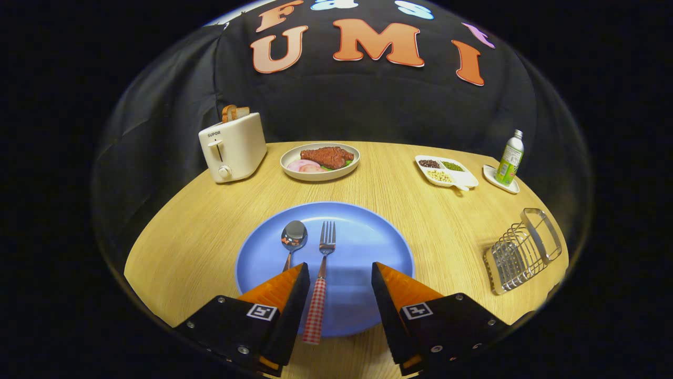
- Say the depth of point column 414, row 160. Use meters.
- Maybe 0.479 meters.
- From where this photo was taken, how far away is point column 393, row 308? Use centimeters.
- Around 7.4 centimeters.
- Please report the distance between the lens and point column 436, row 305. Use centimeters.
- It's 6.2 centimeters away.
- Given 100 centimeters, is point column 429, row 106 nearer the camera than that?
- yes
